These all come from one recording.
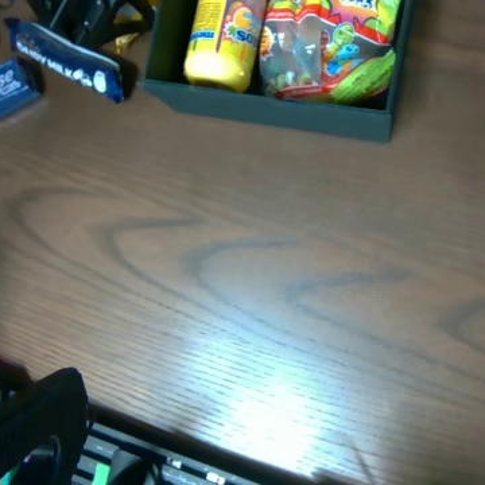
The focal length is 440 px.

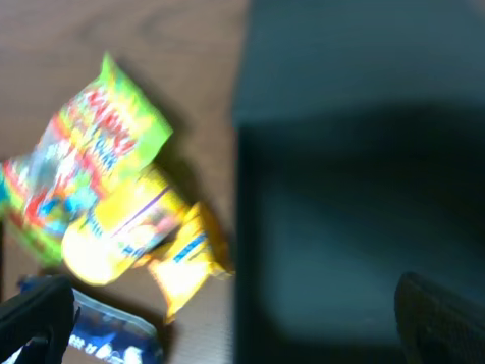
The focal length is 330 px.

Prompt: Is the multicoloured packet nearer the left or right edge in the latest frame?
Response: Left

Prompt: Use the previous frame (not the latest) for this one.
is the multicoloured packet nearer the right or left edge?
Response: Right

